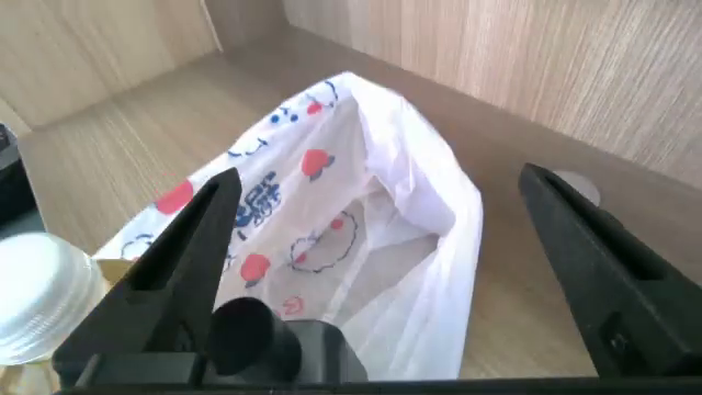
How far does the spot at (468, 364) lie from the point of view of this shot, in centimetres? Format: JSON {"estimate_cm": 24.6}
Find the depth of the spot at (148, 313). Report lengths in centimetres. Format: JSON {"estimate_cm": 6.9}
In this image, which is closer: the spot at (593, 313) or the spot at (387, 111)? Format: JSON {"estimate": "spot at (593, 313)"}
Can you measure the spot at (125, 244) to the spot at (41, 72), in centimetres? Format: JSON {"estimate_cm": 43.8}
Estimate how far the spot at (148, 313) lies from the spot at (593, 313) in the physical scene. Report lengths in centimetres. Format: JSON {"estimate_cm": 9.7}
What's the distance from my viewpoint to the spot at (125, 244), in centimetres? Format: JSON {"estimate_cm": 21.4}
Report the point-to-point distance between the spot at (468, 364) and the spot at (499, 298). Report lengths in centimetres. Format: JSON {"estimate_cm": 6.2}
